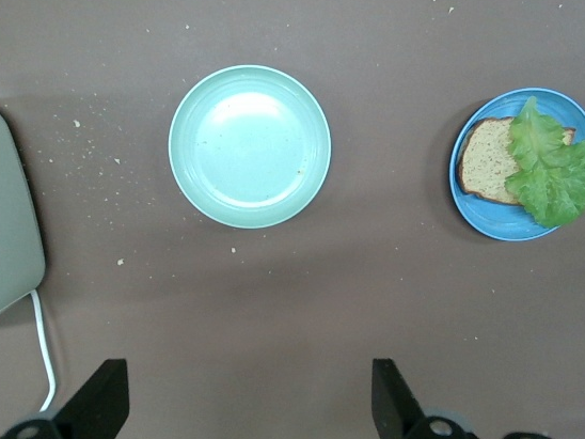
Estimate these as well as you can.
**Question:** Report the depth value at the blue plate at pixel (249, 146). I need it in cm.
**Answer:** 52.4 cm.

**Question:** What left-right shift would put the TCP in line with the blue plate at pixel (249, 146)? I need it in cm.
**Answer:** Left by 2.6 cm.

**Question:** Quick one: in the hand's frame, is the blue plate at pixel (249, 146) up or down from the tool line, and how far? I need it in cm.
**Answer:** Up by 11.1 cm.

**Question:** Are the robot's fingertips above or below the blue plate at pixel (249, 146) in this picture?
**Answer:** Below.

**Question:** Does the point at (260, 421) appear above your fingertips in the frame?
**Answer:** No.

